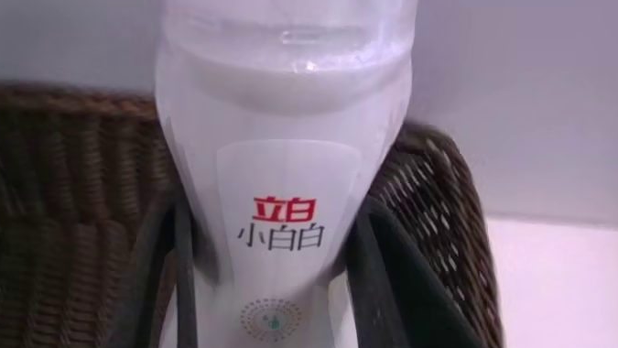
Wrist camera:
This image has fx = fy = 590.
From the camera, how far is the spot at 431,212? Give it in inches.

Maybe 13.1 inches.

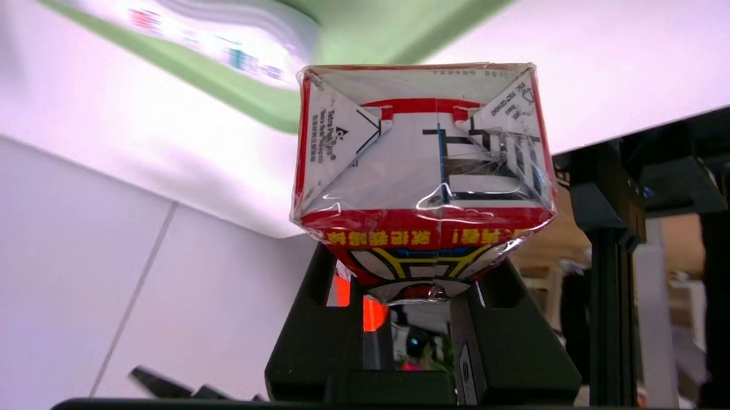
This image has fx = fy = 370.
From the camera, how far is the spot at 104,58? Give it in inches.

Maybe 11.9 inches.

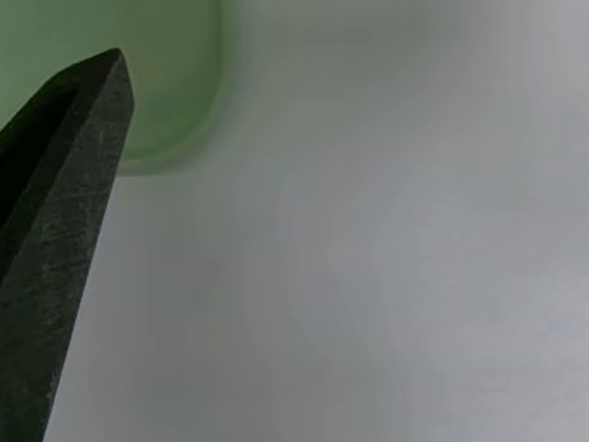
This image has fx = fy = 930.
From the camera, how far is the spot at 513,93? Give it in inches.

Maybe 11.1 inches.

